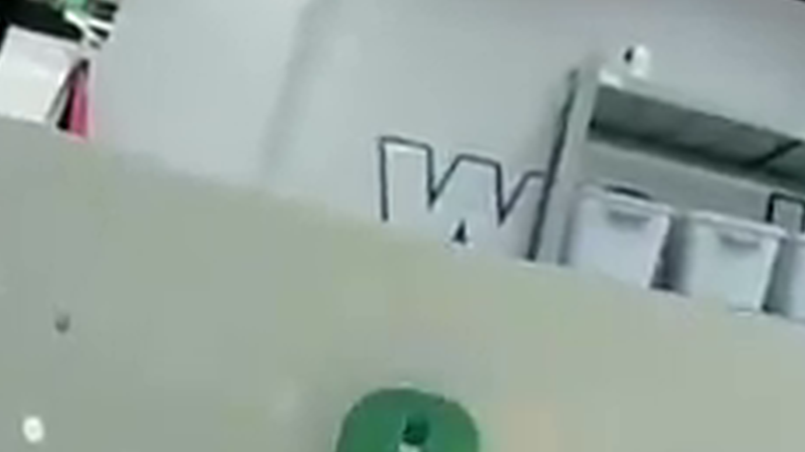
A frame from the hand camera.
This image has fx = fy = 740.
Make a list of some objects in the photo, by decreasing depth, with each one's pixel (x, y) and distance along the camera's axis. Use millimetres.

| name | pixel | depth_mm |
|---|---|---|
| white box | [614, 233] | 1959 |
| white storage bin | [729, 261] | 1901 |

